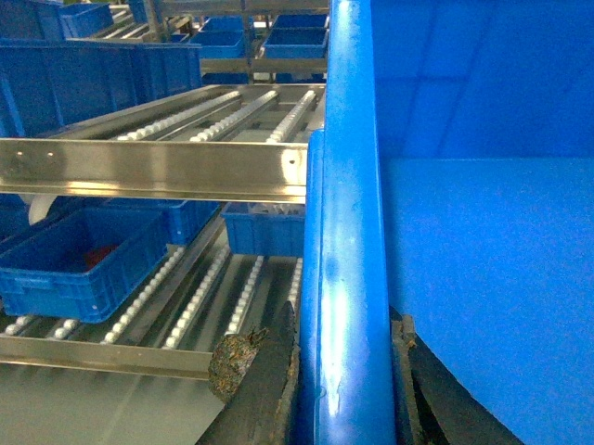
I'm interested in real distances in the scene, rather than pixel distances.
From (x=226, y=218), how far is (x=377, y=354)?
127.1 cm

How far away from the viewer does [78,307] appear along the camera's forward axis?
40.76 inches

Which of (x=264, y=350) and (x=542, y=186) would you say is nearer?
(x=264, y=350)

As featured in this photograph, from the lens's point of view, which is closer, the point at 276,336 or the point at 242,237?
the point at 276,336

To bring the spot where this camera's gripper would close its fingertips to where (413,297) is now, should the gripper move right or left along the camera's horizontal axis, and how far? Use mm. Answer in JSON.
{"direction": "right", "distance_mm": 64}

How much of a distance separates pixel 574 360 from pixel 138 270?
1.218 m

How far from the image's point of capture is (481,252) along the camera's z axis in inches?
10.43

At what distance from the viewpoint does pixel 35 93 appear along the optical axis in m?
0.706

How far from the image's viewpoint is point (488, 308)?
0.806ft

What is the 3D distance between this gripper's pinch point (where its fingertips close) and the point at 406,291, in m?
0.165

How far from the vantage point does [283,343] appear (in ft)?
0.271

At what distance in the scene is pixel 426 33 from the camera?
206mm

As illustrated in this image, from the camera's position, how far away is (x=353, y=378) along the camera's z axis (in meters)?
0.075

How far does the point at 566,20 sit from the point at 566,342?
0.187 meters

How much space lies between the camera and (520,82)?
0.761 feet

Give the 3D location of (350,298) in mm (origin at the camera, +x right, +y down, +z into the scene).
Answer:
(10, 15, 85)

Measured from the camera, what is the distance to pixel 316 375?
76mm

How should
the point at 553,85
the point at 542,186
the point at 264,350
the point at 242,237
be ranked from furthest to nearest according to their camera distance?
the point at 242,237 → the point at 542,186 → the point at 553,85 → the point at 264,350

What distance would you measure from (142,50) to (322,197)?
3.743 feet

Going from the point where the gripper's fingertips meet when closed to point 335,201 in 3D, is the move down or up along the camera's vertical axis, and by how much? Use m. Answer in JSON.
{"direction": "up", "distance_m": 0.030}

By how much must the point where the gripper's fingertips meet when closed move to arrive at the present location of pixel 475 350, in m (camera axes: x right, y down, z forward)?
(0.098, 0.053, 0.134)

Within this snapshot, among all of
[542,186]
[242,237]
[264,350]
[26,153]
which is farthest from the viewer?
[242,237]

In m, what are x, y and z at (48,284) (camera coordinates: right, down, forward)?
(-0.706, 0.146, 1.022)

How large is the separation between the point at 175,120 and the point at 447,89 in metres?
0.860

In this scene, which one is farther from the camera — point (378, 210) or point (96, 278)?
point (96, 278)

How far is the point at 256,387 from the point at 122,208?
1.434 meters

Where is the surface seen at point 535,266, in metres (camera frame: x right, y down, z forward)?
(0.159, 0.024, 0.258)
